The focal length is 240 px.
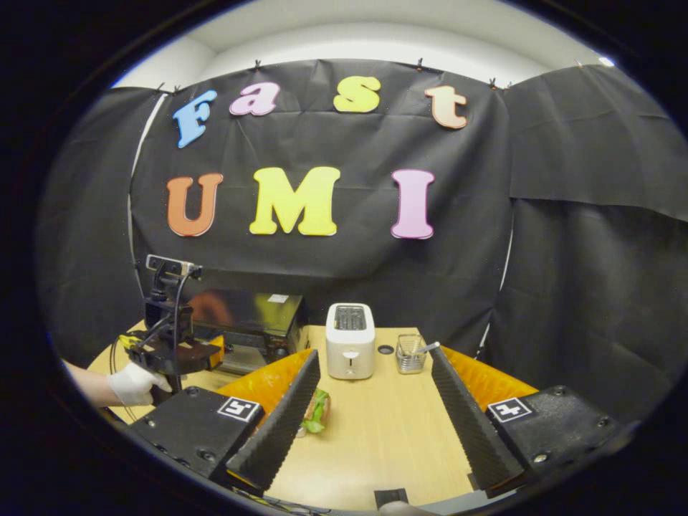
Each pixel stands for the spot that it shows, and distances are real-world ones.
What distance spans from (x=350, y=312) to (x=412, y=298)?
0.353 meters

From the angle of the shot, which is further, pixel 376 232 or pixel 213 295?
pixel 376 232

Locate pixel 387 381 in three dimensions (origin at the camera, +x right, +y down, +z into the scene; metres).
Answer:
(0.100, 0.352, 0.491)

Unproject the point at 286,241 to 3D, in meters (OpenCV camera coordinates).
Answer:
(-0.224, -0.071, 0.866)

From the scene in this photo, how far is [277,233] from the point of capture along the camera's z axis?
865 mm

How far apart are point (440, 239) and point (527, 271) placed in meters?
0.369

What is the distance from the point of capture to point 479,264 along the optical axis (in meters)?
0.787

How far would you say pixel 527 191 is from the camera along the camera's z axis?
0.616 metres

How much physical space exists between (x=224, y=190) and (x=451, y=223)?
0.921 metres

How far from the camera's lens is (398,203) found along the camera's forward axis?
0.796 meters

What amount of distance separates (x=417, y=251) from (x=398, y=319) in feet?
1.026

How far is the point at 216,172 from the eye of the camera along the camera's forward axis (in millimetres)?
802

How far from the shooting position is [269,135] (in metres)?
0.784

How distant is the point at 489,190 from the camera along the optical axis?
2.432 feet

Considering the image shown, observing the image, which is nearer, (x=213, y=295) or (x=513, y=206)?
(x=213, y=295)

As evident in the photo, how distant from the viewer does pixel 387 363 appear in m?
0.562

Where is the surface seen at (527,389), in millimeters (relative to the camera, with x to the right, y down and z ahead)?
(85, 72, 64)

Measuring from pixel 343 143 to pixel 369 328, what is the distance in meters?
0.745

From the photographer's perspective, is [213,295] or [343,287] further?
[343,287]

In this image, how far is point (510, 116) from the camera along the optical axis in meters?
0.628

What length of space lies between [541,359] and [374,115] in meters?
1.218
